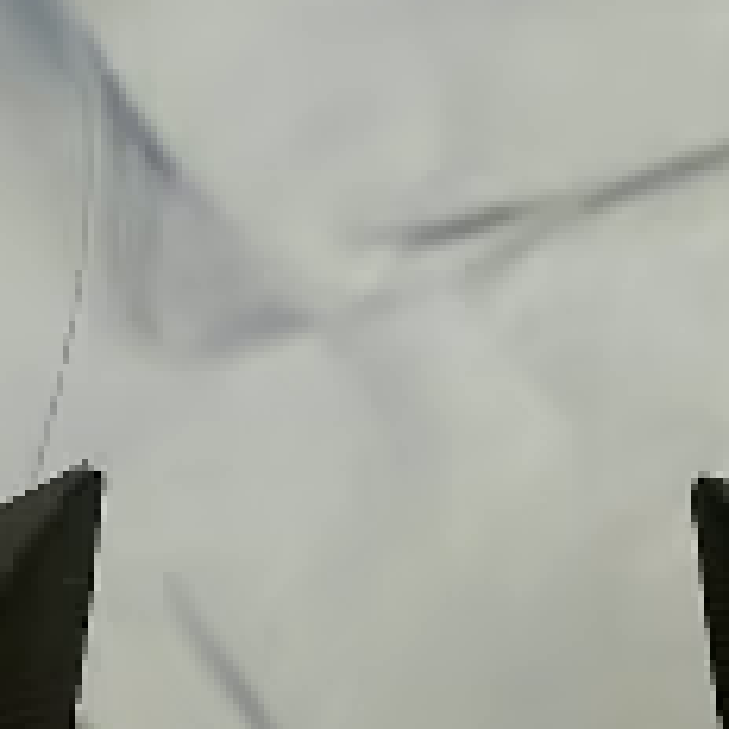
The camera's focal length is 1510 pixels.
Question: What's the range from the camera to point <593, 267>? Round it.
Answer: 11 inches

Question: From the camera, how far is point <562, 329>? Round it.
Answer: 11 inches

Question: Is it point <179, 47> or point <637, 172> that's farther from the camera?
Answer: point <637, 172>

Question: Depth estimate for point <650, 600>, please. Round it.
Answer: 13 inches

Question: Point <179, 47> from point <650, 600>, distance? Round it.
Answer: 7 inches

Question: How far from the camera would you say point <279, 348> is? Round it.
Answer: 11 inches

Question: I'm checking: point <210, 669> further than 20 inches from the camera? Return a boolean.
Answer: false

